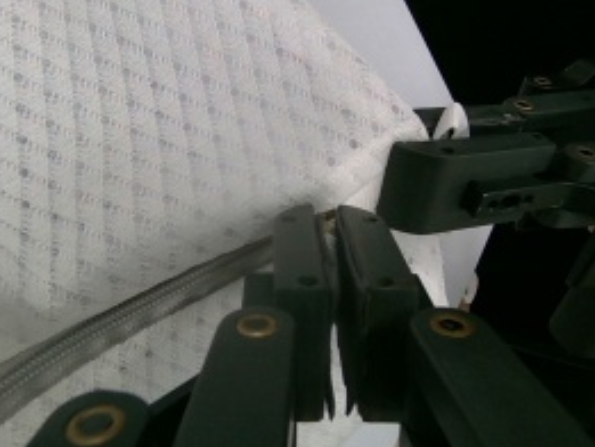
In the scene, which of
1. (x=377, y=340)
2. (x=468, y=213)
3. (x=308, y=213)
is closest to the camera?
(x=377, y=340)

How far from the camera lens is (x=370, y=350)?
7.5 centimetres

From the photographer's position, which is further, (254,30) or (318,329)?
(254,30)

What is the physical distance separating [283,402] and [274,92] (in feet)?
0.33

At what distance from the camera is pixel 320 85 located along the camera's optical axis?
0.14 metres

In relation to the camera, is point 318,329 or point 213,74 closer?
point 318,329

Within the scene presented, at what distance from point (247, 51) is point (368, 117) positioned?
0.127 ft

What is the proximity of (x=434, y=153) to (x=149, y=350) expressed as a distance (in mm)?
85

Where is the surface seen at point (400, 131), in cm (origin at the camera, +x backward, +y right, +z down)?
(-13.9, 2.8, -2.6)

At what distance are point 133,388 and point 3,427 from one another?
0.091ft

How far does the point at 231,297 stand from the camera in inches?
5.36

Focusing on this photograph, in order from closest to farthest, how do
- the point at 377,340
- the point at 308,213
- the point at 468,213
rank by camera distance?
the point at 377,340, the point at 308,213, the point at 468,213

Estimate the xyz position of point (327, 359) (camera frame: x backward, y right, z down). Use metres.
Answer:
(-0.079, 0.005, 0.021)

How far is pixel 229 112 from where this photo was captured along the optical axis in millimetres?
139

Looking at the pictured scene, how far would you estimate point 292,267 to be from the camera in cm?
8.3

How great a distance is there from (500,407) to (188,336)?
88mm

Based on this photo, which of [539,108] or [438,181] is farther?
[539,108]

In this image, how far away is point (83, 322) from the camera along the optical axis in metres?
0.11

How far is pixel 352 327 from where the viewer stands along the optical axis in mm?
80

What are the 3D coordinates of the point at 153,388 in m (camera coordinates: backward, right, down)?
(-0.117, -0.034, 0.039)

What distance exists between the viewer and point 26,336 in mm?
100

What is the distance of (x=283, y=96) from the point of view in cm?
13.9

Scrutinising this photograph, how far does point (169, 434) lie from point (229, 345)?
0.044 feet
